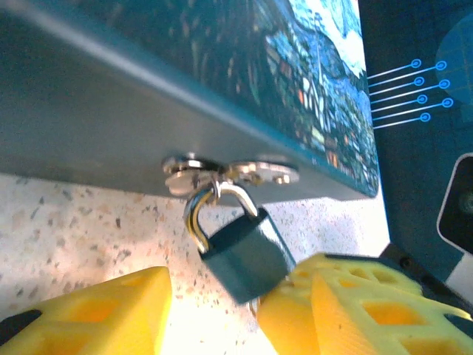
For the fingers to line up with the rectangular blue starry-night tin @ 148,111, the hand should shift 0.015 meters to the left.
The distance between the lens and the rectangular blue starry-night tin @ 148,111 is 0.048 meters.
